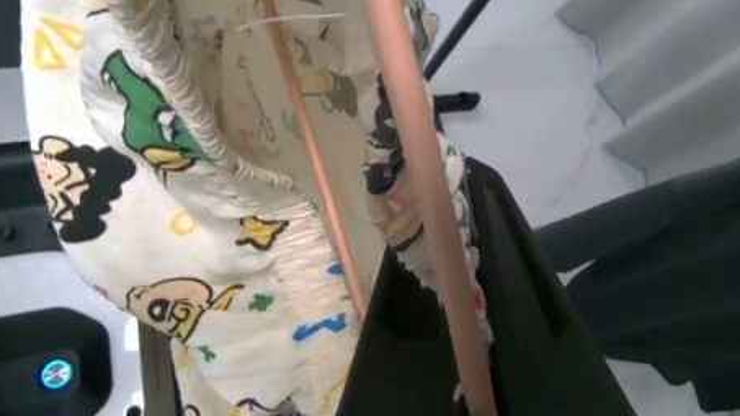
Which of point (53, 53) or point (639, 48) is the shorter distance from the camera? Tell me briefly. Of the two, point (53, 53) and point (639, 48), the one nearest the camera is point (53, 53).
What distance separates point (709, 118) from the camera? Tell me briefly. From the lens, point (709, 118) is about 115.1 centimetres away.
Determine the distance from point (495, 126) to point (664, 245). Tell me briefly. The segment joining point (495, 126) and point (664, 245) has a length of 84.9 centimetres.
Does the gap between the lens and point (495, 126) exceed 260 centimetres? True or false? False.
In the actual world, point (639, 48) is how far from point (12, 227)? Tell me briefly. The direct distance between point (639, 48) and point (12, 227) works out to 140.0 centimetres.
From where this photo was taken, how far away is point (12, 227)? Tell me briefly. Seen from the camera, point (12, 227) lies at a depth of 32.7 centimetres.
What depth does the camera see point (87, 327) at? Tell me briefly. Measured from the camera, point (87, 327) is 31.2 centimetres away.
Is point (664, 245) less than 20 centimetres from the camera? True or false? False.
